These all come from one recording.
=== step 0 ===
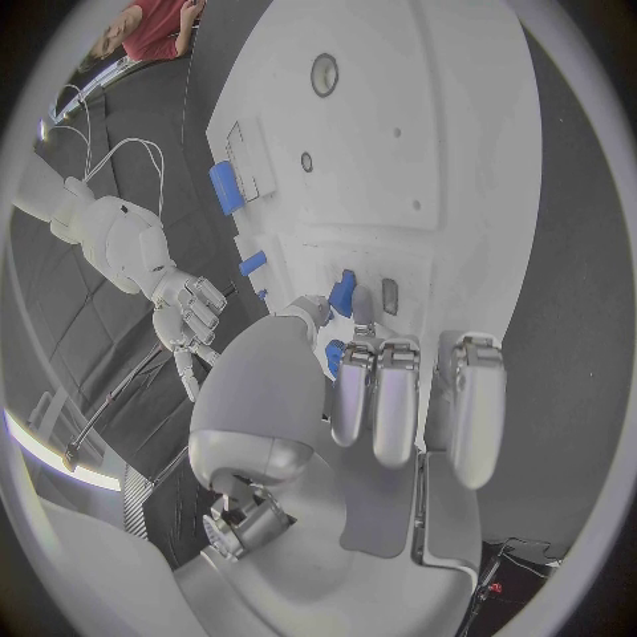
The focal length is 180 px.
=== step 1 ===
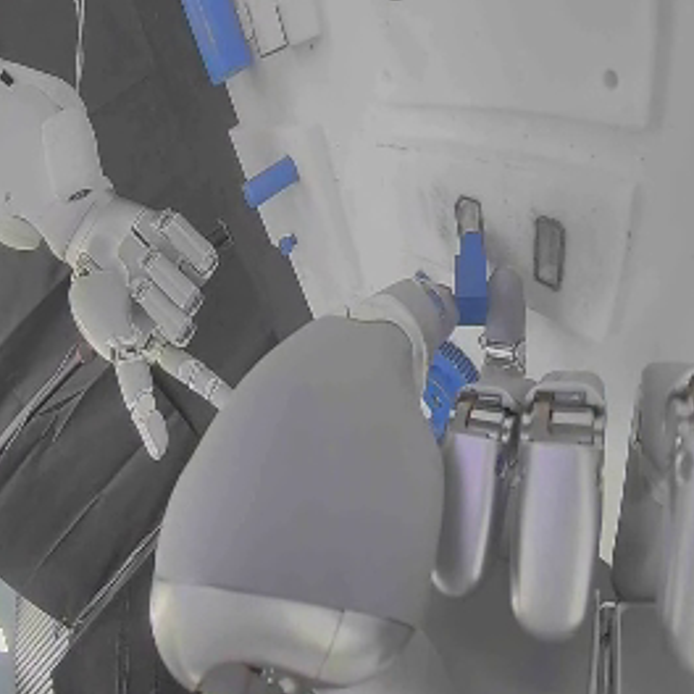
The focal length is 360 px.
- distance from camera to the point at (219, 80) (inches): 9
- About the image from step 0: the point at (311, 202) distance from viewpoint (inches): 5
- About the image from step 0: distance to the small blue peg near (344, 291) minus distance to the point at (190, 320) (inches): -3
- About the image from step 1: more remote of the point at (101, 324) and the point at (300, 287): point at (300, 287)
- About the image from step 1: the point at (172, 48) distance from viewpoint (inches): 15
